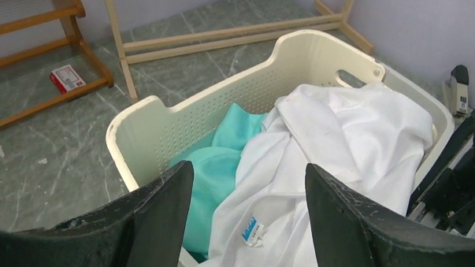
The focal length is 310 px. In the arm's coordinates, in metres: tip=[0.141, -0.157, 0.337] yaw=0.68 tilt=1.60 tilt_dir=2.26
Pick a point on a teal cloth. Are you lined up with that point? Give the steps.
Teal cloth: pixel (216, 162)
Spot straight below the gripper: (233, 256)
Gap right in the image ≈ -0.023 m
Gap up in the image ≈ 0.142 m
Image right, in the arm's axes = (cos(yaw), sin(yaw)) = (cos(0.68), sin(0.68)) = (0.778, 0.629)
Image up, in the arm's axes = (-sin(yaw), cos(yaw)) = (-0.629, 0.778)
Move = gap right × image right + gap up × image up = -0.023 × (0.778, 0.629) + 0.142 × (-0.629, 0.778) = (-0.107, 0.096) m
New position = tip + move = (0.141, -0.157) + (-0.107, 0.096) = (0.034, -0.061) m
Length of the move = √((-0.107)² + 0.096²) = 0.144 m
Lined up (within 0.02 m)? 0.144 ≥ 0.02, so no
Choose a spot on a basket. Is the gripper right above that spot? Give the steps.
Basket: pixel (150, 133)
Spot straight below the gripper: (233, 256)
Gap right in the image ≈ -0.107 m
Gap up in the image ≈ 0.161 m
Image right, in the arm's axes = (cos(yaw), sin(yaw)) = (cos(0.68), sin(0.68)) = (0.778, 0.629)
Image up, in the arm's axes = (-sin(yaw), cos(yaw)) = (-0.629, 0.778)
Move = gap right × image right + gap up × image up = -0.107 × (0.778, 0.629) + 0.161 × (-0.629, 0.778) = (-0.185, 0.058) m
New position = tip + move = (0.141, -0.157) + (-0.185, 0.058) = (-0.044, -0.099) m
Length of the move = √((-0.185)² + 0.058²) = 0.194 m
Lined up (within 0.02 m)? 0.194 ≥ 0.02, so no
